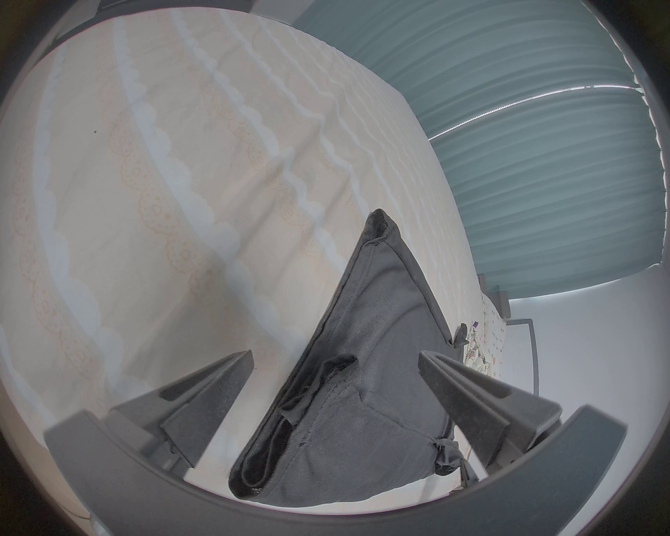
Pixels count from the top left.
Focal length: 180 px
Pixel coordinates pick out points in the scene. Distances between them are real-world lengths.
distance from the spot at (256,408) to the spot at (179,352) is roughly 56 mm
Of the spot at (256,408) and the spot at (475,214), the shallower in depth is the spot at (256,408).
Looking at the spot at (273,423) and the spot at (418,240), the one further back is the spot at (418,240).
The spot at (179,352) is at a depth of 68 mm.
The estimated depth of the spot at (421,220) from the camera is 347 mm.
